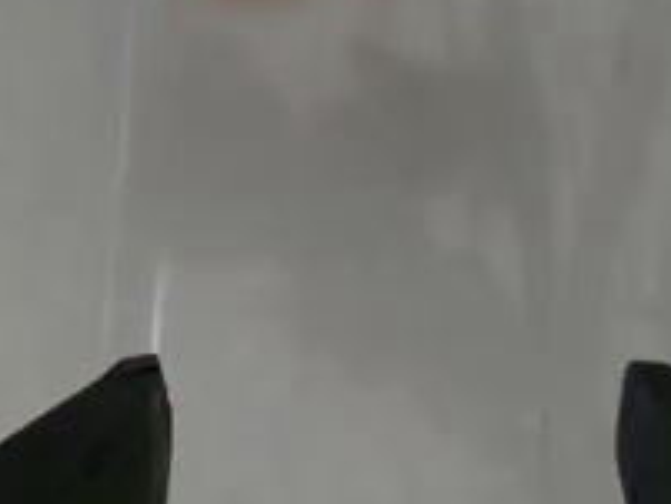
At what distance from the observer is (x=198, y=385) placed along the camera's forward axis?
0.293 metres

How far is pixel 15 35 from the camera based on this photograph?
0.359 meters

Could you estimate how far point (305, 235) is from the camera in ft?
1.032

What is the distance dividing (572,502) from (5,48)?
0.230 metres

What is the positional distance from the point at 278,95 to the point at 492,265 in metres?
0.089

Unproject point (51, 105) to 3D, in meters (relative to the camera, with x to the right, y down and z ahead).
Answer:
(-0.092, -0.047, 0.343)

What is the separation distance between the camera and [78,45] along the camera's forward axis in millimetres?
356

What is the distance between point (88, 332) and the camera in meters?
0.303

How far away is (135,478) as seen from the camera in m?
0.089

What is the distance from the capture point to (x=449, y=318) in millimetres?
298

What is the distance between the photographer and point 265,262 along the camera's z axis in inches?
12.24

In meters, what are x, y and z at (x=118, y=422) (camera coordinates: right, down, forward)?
(-0.018, 0.014, 0.089)

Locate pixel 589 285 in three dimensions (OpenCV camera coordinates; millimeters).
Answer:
(70, 9, 301)

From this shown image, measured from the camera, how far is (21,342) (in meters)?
0.303
